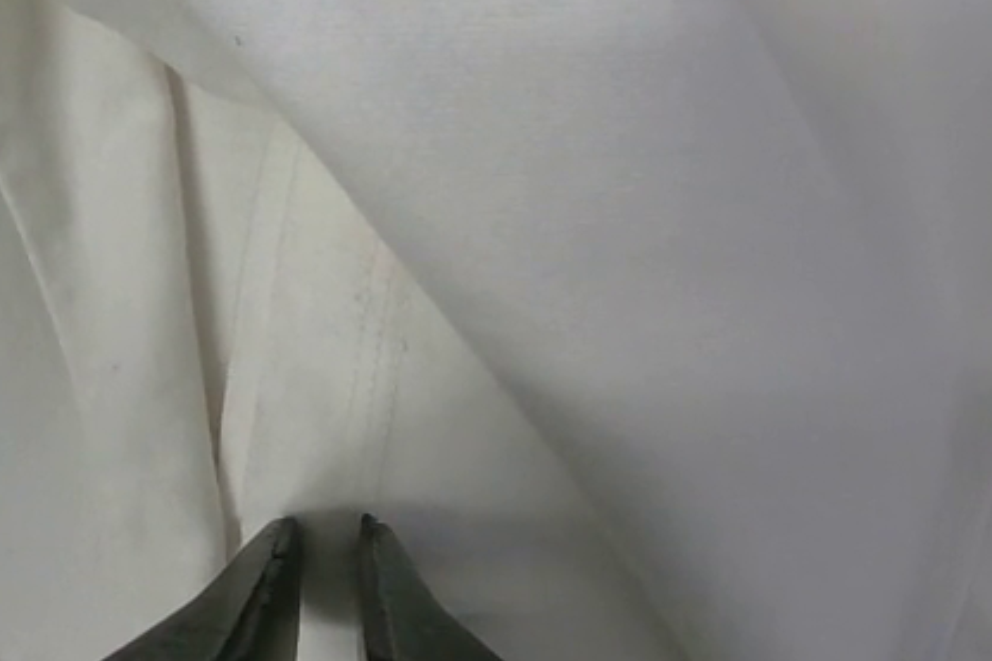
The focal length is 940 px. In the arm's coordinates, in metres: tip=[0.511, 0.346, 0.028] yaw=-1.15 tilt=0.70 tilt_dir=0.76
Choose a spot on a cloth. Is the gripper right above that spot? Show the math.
Cloth: at (607, 224)
Going straight down, the gripper lands at: (327, 542)
Error right in the picture ≈ 0.042 m
Error up in the picture ≈ 0.049 m
Picture right, in the arm's axes = (cos(yaw), sin(yaw)) = (cos(-1.15), sin(-1.15)) = (0.408, -0.913)
Picture up, in the arm's axes = (-sin(yaw), cos(yaw)) = (0.913, 0.408)
Move = error right × picture right + error up × picture up = 0.042 × (0.408, -0.913) + 0.049 × (0.913, 0.408) = (0.062, -0.018) m
Goal = tip + move = (0.511, 0.346) + (0.062, -0.018) = (0.573, 0.328) m
Length of the move = √(0.062² + (-0.018)²) = 0.065 m
Lined up (within 0.02 m)? 0.065 ≥ 0.02, so no
